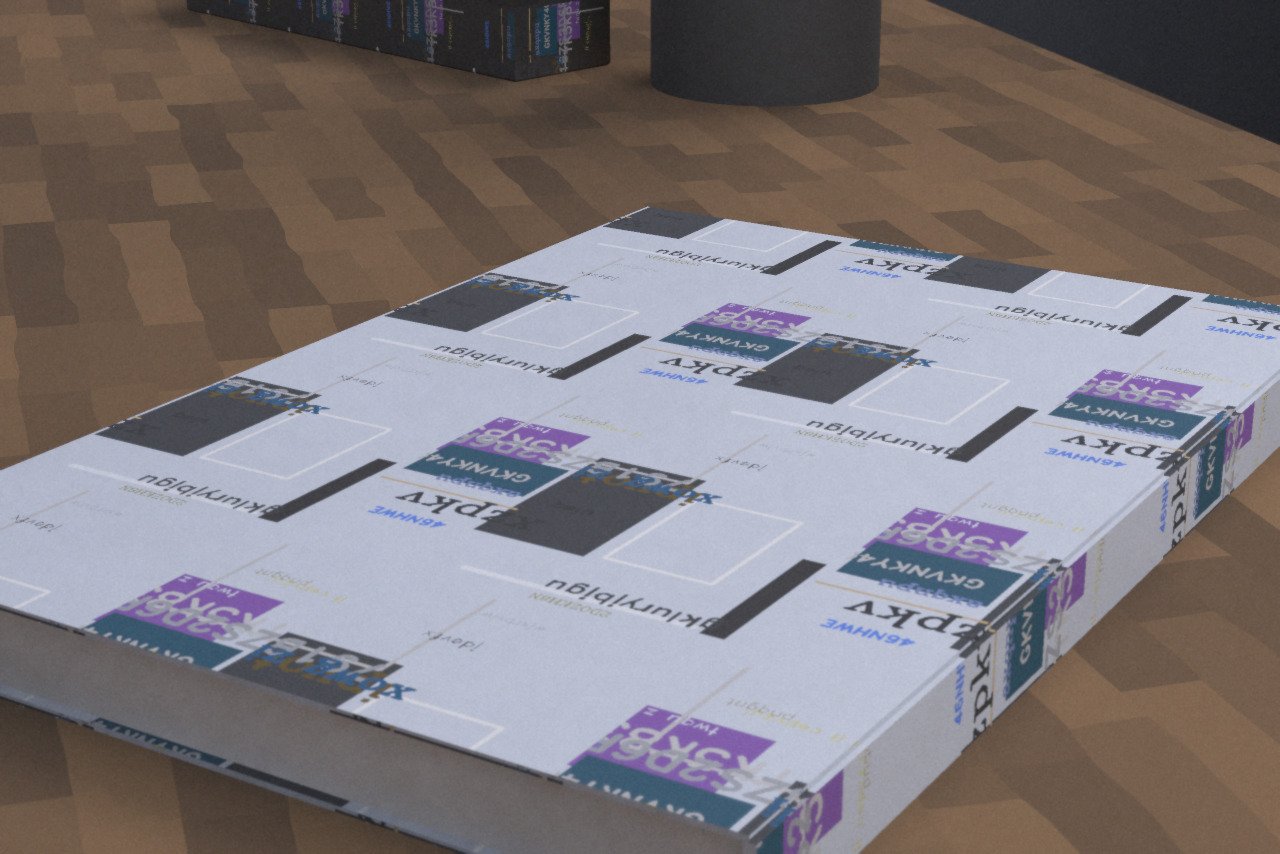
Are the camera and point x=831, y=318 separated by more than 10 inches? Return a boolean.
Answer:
true
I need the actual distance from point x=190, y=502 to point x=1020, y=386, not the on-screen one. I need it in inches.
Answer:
6.1 inches
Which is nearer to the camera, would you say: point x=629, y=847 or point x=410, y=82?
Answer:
point x=629, y=847
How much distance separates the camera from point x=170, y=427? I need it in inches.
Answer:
15.9 inches
